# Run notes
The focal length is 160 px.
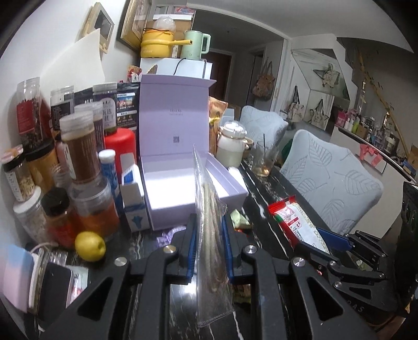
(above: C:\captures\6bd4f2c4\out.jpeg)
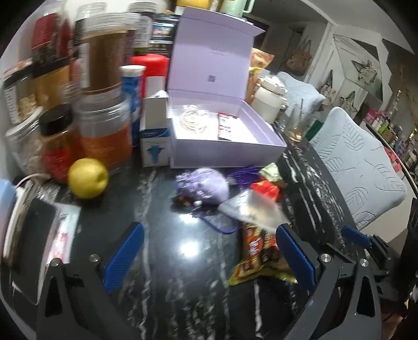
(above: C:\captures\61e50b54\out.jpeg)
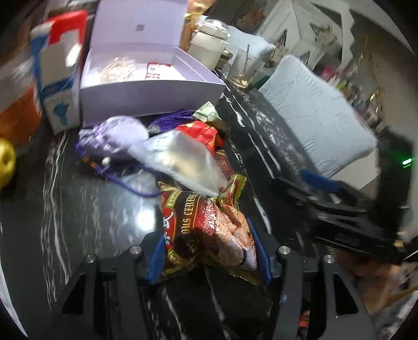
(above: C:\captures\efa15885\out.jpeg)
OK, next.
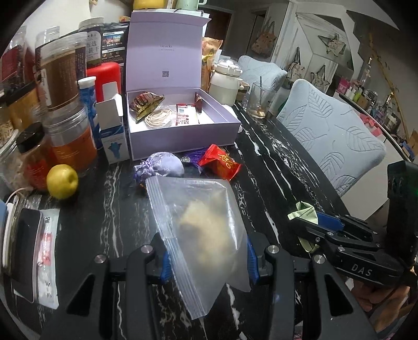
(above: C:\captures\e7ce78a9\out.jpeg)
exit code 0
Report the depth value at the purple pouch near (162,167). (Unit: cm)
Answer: 22.5cm.
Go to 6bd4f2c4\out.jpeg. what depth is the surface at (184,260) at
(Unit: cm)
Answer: 7.1cm.
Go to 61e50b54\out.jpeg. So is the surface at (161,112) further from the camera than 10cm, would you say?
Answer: Yes.
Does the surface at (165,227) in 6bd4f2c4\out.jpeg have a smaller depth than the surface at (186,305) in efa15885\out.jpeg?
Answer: No.
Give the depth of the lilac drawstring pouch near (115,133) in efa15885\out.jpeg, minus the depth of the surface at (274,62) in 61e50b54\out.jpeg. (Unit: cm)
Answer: -234.4cm.
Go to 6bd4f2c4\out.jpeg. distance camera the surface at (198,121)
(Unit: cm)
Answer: 48.9cm.
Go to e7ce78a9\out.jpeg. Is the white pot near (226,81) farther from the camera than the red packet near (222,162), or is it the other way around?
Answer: The white pot.
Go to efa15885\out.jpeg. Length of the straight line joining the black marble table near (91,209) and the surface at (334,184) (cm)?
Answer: 28.1cm.
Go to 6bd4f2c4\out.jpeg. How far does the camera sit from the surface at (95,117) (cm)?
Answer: 21.3cm.
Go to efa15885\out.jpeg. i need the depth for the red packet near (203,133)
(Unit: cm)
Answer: 17.7cm.
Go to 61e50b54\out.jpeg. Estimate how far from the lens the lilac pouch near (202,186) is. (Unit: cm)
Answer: 21.0cm.
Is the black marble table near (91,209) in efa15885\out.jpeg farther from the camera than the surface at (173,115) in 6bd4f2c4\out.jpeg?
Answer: No.
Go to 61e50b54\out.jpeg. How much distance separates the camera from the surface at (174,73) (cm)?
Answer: 33.5cm.
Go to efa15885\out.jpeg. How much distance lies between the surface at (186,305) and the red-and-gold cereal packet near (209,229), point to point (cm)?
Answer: 8.6cm.
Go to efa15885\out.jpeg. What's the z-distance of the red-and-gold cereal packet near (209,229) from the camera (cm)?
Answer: 8.6cm.
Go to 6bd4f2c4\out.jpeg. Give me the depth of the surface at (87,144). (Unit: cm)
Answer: 18.3cm.
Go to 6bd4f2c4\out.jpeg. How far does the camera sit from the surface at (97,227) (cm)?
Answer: 22.3cm.
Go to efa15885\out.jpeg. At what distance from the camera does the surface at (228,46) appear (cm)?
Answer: 64.9cm.
